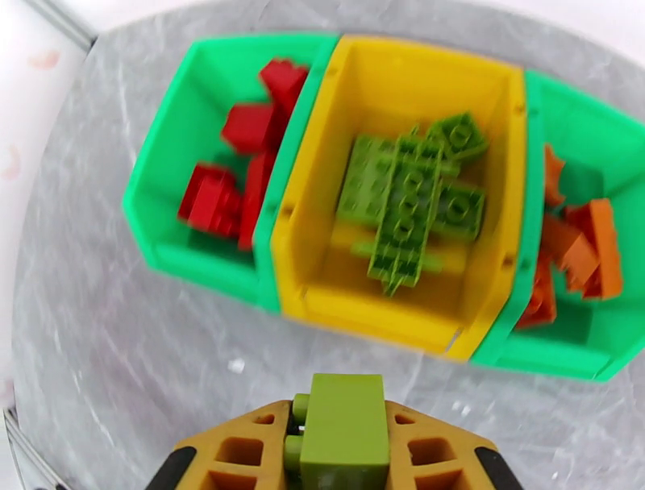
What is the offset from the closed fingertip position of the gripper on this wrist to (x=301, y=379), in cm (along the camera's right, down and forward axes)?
(-2.4, 4.8, 14.6)

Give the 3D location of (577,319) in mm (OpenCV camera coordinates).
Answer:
(188, 55, 199)

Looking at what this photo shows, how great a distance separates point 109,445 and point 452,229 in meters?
0.40

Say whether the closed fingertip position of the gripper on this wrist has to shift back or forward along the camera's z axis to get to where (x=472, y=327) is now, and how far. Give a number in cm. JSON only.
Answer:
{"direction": "forward", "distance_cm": 7.6}

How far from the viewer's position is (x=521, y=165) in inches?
5.99

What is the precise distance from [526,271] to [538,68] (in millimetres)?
227

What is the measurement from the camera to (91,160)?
1.050 feet

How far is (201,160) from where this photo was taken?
0.26 meters

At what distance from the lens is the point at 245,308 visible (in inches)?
9.92

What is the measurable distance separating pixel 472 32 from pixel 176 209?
12.39 inches

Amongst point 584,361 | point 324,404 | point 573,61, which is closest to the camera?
point 324,404

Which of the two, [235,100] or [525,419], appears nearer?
[525,419]

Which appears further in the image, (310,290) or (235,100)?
(235,100)

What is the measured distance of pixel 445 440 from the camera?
0.06m

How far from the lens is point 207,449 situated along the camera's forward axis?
6.1 cm

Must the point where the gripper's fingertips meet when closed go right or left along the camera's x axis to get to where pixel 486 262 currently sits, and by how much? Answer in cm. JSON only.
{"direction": "right", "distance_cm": 8.2}

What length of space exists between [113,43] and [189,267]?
0.44 metres

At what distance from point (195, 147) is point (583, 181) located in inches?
12.58

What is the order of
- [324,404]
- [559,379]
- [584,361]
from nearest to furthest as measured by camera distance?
[324,404]
[584,361]
[559,379]

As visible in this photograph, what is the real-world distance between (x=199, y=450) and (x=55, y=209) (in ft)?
1.43

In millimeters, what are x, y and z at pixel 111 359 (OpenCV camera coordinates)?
(-221, 114, 271)

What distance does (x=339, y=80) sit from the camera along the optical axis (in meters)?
0.18

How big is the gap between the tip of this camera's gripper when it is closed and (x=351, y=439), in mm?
27

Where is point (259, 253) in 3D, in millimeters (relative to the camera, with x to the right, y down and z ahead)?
(-38, 3, 180)

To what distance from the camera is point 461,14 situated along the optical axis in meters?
0.26

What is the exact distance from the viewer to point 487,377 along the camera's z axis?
0.21 meters

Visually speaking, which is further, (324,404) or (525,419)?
(525,419)
